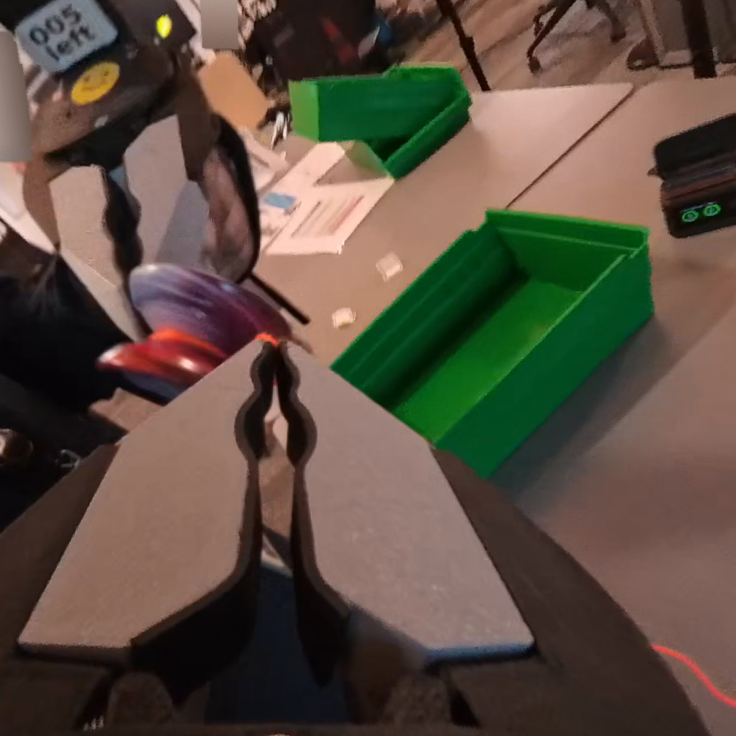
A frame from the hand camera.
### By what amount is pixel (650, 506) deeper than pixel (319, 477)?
Approximately 40 centimeters.

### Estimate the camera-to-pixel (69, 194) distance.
Approximately 21 centimeters.

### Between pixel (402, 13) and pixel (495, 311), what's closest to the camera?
Pixel (495, 311).

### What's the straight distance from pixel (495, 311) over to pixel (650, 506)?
Approximately 32 centimeters.

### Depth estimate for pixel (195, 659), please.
Approximately 7 centimeters.

